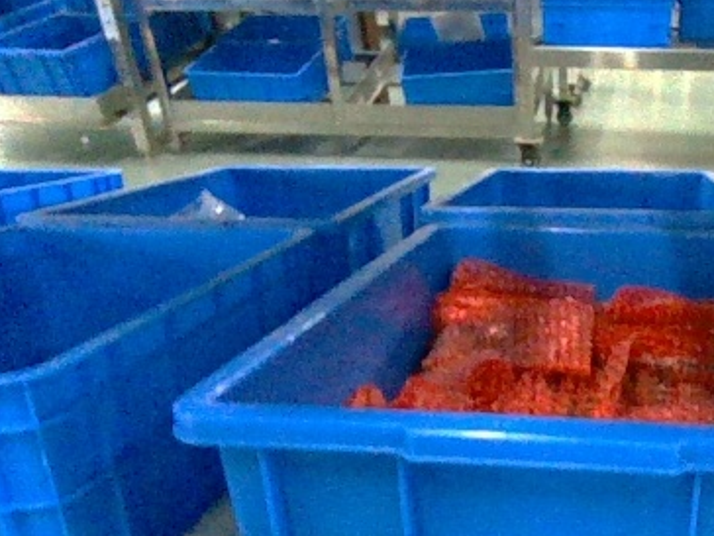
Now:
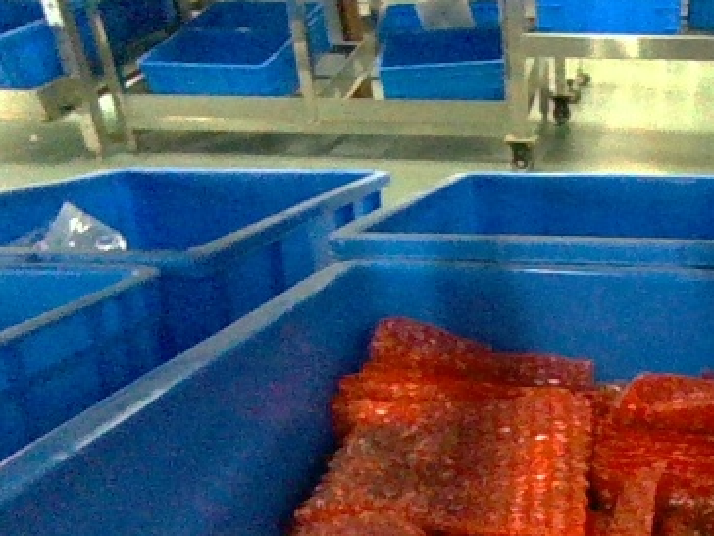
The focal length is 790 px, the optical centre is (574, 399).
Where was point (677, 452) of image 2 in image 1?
[644, 331]
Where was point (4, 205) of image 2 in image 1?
[161, 193]
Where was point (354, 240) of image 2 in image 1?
[438, 211]
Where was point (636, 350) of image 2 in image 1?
[622, 282]
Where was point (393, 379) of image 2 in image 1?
[470, 295]
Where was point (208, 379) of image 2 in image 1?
[384, 278]
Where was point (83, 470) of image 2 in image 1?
[349, 308]
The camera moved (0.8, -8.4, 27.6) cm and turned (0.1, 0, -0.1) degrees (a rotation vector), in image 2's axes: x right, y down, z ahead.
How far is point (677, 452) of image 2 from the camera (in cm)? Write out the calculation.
Same point in image 1: (644, 331)
Lens distortion: small
Without the rotation = (644, 331) rotated by (-0.1, 0, 0.1) degrees = (644, 333)
Disparity in y = 333 − 452 = -119 px
Pixels from centre = 333 − 399 = -66 px
Depth = (focal length × move down − pixels from centre × move ahead) / disparity = (790 × (-8.4) − (-66) × 27.6) / (-119) = (-6636 − (-1821.6)) / (-119) = -4814.4 / (-119) = 40.5 cm
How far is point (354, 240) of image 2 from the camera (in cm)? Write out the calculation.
Same point in image 1: (438, 211)
Lens distortion: small
Without the rotation = (438, 211) rotated by (-0.1, 0, 0.1) degrees = (438, 212)
Disparity in x = 438 − 354 = 84 px
Pixels from centre = 438 − 574 = -136 px
Depth = (focal length × move right − pixels from centre × move ahead) / disparity = (790 × 0.8 − (-136) × 27.6) / 84 = (632 − (-3753.6)) / 84 = 4385.6 / 84 = 52.2 cm
